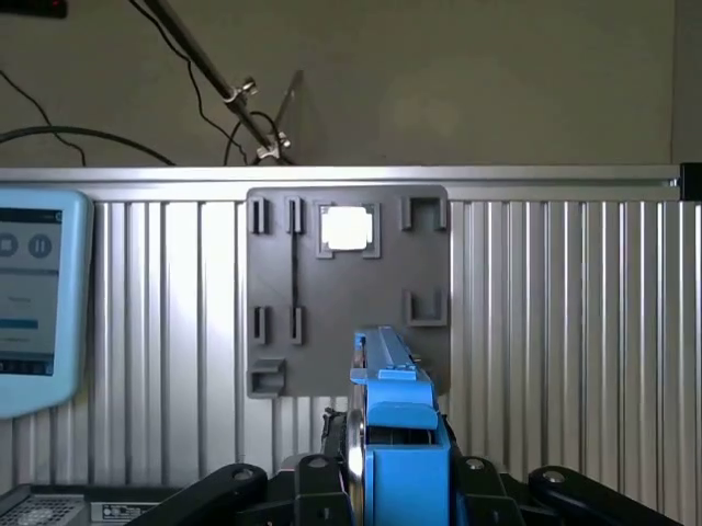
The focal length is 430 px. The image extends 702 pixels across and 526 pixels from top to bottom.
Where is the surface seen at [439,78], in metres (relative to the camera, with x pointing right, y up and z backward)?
(0.269, 0.573, -1.295)

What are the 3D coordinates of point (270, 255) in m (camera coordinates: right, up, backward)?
(-0.082, 0.013, -0.446)

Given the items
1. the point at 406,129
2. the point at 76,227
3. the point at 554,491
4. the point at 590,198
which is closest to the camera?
the point at 554,491

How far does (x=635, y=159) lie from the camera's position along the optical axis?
50.58 inches

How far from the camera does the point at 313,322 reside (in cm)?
44.6

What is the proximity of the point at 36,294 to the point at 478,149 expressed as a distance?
3.864 feet

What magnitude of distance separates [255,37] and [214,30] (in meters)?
0.128

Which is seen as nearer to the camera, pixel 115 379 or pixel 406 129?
pixel 115 379

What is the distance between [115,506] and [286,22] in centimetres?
131.4

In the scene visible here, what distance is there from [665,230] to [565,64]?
1.077 metres

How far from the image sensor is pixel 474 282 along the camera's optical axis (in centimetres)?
45.1

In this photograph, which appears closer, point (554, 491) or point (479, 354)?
point (554, 491)

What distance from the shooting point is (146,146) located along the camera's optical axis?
51.08 inches

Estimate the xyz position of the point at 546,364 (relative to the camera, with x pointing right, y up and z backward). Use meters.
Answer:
(0.208, -0.102, -0.454)

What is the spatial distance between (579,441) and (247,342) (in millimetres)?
365

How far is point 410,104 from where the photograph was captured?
1.292 meters

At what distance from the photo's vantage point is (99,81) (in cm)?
131.0

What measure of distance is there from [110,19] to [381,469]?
1.644 metres

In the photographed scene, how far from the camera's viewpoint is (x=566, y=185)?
0.451 m

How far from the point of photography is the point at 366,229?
1.418ft

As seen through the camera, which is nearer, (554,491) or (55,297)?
(554,491)

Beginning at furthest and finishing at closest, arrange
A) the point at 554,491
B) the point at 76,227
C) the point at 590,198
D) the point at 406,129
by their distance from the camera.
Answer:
the point at 406,129
the point at 590,198
the point at 76,227
the point at 554,491

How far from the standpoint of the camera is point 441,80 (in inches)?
50.98
